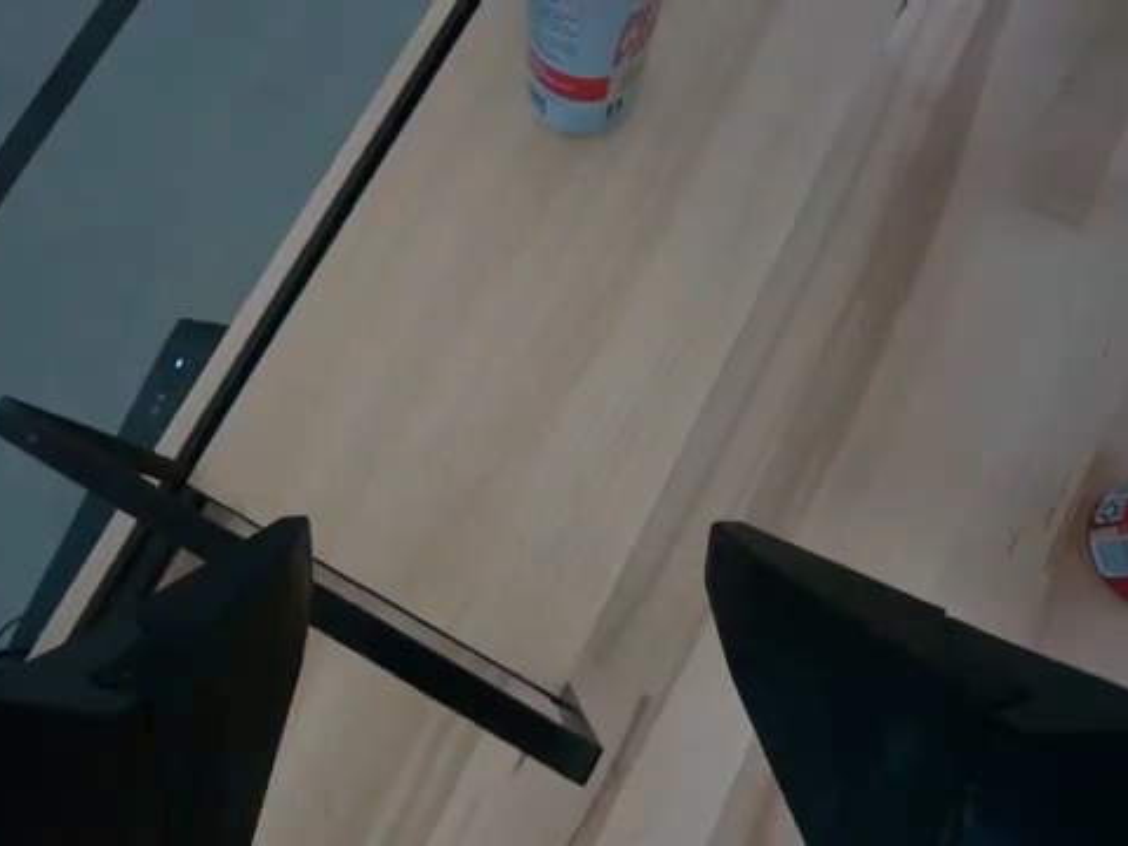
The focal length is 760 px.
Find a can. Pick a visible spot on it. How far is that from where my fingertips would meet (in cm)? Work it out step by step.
Where the fingertips would meet: pixel (531, 563), depth ≈ 11.0 cm
Can: pixel (574, 95), depth ≈ 34.6 cm
Ahead = object depth − fingertip depth = 34.6 − 11.0 = 23.6 cm
Right of the fingertips ≈ 4.2 cm
Down from the fingertips ≈ -17.2 cm
Total distance = √(ahead² + right² + down²) = √(23.6² + 4.2² + (-17.2)²) = 29.5 cm
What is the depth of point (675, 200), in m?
0.37
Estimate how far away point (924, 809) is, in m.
0.07
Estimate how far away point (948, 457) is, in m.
0.38
